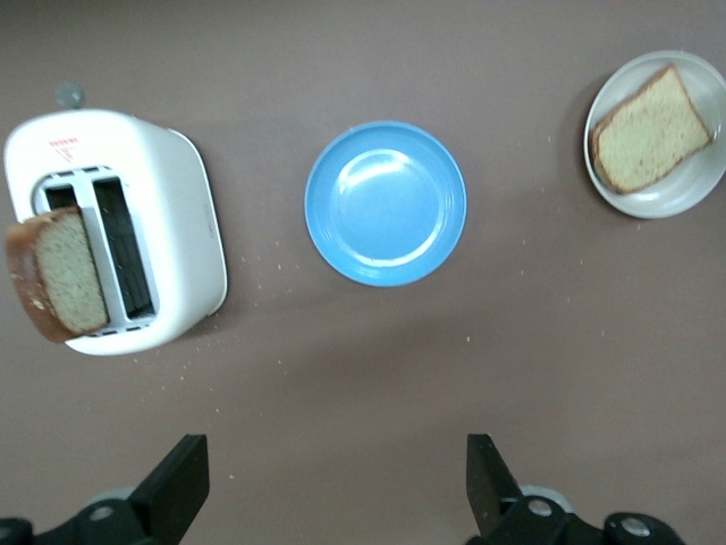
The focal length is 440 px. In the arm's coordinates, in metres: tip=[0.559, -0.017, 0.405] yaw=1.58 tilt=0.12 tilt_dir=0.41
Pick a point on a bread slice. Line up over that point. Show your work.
Bread slice: pixel (51, 263)
Where the gripper would land: (343, 265)
Offset right in the image ~ -0.226 m
Offset up in the image ~ 0.041 m
Image right, in the arm's axes = (cos(yaw), sin(yaw)) = (cos(1.58), sin(1.58)) = (-0.009, 1.000)
Image up, in the arm's axes = (-sin(yaw), cos(yaw)) = (-1.000, -0.009)
Move = offset right * image right + offset up * image up = -0.226 * (-0.009, 1.000) + 0.041 * (-1.000, -0.009) = (-0.039, -0.226) m
Target = tip + move = (0.559, -0.017) + (-0.039, -0.226) = (0.520, -0.243) m
Distance to move = sqrt((-0.039)**2 + (-0.226)**2) = 0.229 m
Lined up before the move (within 0.02 m)? 0.229 >= 0.02, so no
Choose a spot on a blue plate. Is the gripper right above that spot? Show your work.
Blue plate: pixel (387, 192)
Where the gripper would land: (343, 265)
Offset right in the image ~ 0.057 m
Offset up in the image ~ 0.087 m
Image right, in the arm's axes = (cos(yaw), sin(yaw)) = (cos(1.58), sin(1.58)) = (-0.009, 1.000)
Image up, in the arm's axes = (-sin(yaw), cos(yaw)) = (-1.000, -0.009)
Move = offset right * image right + offset up * image up = 0.057 * (-0.009, 1.000) + 0.087 * (-1.000, -0.009) = (-0.088, 0.056) m
Target = tip + move = (0.559, -0.017) + (-0.088, 0.056) = (0.471, 0.039) m
Distance to move = sqrt((-0.088)**2 + 0.056**2) = 0.104 m
Lined up (within 0.02 m)? 0.104 >= 0.02, so no
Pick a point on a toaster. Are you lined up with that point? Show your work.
Toaster: pixel (132, 173)
Where the gripper would land: (343, 265)
Offset right in the image ~ -0.182 m
Offset up in the image ~ 0.112 m
Image right, in the arm's axes = (cos(yaw), sin(yaw)) = (cos(1.58), sin(1.58)) = (-0.009, 1.000)
Image up, in the arm's axes = (-sin(yaw), cos(yaw)) = (-1.000, -0.009)
Move = offset right * image right + offset up * image up = -0.182 * (-0.009, 1.000) + 0.112 * (-1.000, -0.009) = (-0.110, -0.183) m
Target = tip + move = (0.559, -0.017) + (-0.110, -0.183) = (0.449, -0.200) m
Distance to move = sqrt((-0.110)**2 + (-0.183)**2) = 0.214 m
Lined up (within 0.02 m)? 0.214 >= 0.02, so no
